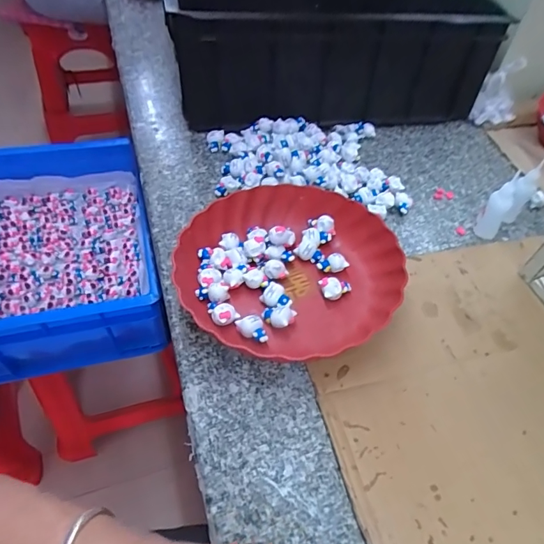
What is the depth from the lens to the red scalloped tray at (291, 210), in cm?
48.4
